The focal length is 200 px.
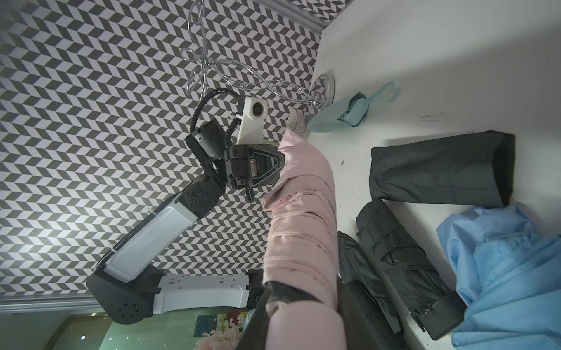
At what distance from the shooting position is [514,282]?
134 mm

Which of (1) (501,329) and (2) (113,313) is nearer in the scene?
(1) (501,329)

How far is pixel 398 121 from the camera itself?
0.31 m

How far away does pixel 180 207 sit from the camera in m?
0.37

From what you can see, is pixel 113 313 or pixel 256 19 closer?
pixel 113 313

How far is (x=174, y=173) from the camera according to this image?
63.1 centimetres

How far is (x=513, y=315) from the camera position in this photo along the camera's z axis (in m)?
0.13

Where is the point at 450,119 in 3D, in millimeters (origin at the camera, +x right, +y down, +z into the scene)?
(191, -71, 236)

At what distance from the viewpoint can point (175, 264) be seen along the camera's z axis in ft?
2.36

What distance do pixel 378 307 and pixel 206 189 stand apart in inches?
13.24

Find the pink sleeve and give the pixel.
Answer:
(303, 157)

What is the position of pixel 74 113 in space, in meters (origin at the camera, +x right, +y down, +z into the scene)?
(-0.573, -0.167, 0.515)

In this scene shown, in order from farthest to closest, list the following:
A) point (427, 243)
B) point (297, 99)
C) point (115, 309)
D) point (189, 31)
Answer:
1. point (297, 99)
2. point (189, 31)
3. point (115, 309)
4. point (427, 243)

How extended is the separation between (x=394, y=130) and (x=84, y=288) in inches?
38.53

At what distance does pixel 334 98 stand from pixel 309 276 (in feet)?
1.61

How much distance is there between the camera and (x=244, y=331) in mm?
65

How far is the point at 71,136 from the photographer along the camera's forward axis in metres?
0.53

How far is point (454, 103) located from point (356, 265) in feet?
0.82
